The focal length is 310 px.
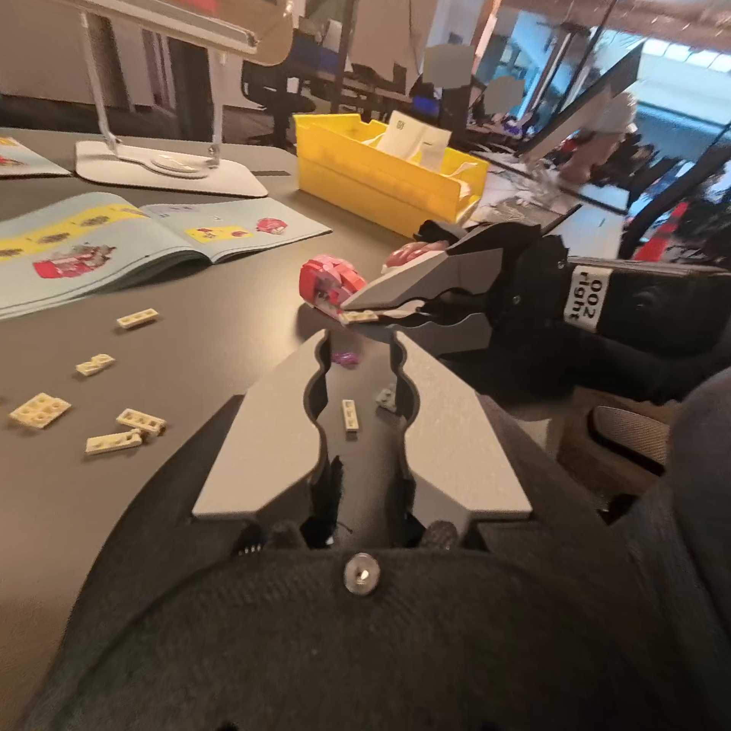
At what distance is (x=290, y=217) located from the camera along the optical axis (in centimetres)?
43.7

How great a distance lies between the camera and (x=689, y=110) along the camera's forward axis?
3.879m

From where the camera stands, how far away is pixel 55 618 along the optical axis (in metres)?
0.113

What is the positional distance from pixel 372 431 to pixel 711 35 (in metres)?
6.634

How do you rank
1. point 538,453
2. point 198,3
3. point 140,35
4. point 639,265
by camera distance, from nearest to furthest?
point 538,453 < point 639,265 < point 198,3 < point 140,35

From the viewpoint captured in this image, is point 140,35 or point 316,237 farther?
point 140,35

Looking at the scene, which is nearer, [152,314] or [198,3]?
[152,314]

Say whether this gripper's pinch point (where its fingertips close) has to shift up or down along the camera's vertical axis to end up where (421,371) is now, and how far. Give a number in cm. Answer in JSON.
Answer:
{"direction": "down", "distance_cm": 1.7}

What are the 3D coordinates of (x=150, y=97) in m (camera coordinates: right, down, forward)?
(-2.236, -2.795, 3.196)

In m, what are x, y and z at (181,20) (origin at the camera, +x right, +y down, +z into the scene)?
(-0.206, -0.385, 0.342)

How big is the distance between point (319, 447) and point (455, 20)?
688.2cm

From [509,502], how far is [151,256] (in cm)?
30.9

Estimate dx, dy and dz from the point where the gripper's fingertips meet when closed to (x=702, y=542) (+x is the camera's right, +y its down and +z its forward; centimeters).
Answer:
(20.3, 12.2, 3.3)

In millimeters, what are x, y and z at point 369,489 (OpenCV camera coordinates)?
(2, 73, 180)

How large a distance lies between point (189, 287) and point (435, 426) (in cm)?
26.8

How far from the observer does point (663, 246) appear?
255.9cm

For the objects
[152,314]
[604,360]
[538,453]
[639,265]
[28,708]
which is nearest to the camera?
[538,453]

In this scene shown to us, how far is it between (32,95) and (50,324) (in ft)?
13.737

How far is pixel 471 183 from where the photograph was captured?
0.576 m

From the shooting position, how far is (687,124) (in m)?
3.789

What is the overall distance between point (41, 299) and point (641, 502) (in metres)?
0.490

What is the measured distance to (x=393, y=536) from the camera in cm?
16.4

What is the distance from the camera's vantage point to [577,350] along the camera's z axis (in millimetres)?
291

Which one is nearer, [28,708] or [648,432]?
[28,708]

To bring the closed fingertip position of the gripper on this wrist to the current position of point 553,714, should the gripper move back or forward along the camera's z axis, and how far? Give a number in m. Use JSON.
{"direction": "back", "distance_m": 0.115}

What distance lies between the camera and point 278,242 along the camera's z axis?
37.2cm

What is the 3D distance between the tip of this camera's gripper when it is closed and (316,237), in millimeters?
315
